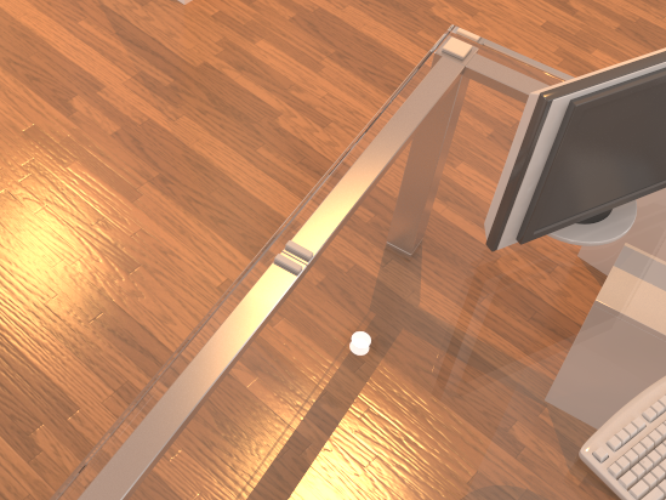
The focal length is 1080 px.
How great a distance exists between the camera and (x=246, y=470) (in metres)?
1.69

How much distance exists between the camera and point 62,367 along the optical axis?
8.59 ft

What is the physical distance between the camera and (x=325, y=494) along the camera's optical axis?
168 centimetres

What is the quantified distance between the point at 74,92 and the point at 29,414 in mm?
1115

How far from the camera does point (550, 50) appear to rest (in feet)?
11.9

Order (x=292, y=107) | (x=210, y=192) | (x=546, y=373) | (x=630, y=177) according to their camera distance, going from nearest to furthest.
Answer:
(x=546, y=373)
(x=630, y=177)
(x=210, y=192)
(x=292, y=107)

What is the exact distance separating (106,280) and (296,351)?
110 centimetres

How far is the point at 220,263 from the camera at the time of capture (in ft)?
9.46

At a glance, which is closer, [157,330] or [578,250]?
[578,250]

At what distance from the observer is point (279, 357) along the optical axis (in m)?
1.83

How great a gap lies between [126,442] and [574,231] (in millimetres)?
934

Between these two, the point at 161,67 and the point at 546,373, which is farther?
the point at 161,67

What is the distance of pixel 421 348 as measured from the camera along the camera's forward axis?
1.88m

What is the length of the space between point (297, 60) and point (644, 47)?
1.20 metres

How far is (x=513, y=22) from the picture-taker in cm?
371

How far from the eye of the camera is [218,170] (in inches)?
122

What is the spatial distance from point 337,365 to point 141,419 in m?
0.34

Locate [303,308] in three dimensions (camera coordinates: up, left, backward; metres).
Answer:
(-0.10, 0.05, -1.90)

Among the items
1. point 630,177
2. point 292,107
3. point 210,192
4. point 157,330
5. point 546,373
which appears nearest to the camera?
point 546,373

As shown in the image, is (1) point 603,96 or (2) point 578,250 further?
(2) point 578,250

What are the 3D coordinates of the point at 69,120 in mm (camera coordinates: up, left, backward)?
(384, 786, -3149)

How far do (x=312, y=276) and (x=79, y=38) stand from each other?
5.88 feet

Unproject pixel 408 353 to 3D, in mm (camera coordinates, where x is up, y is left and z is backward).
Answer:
(-175, -126, -1869)
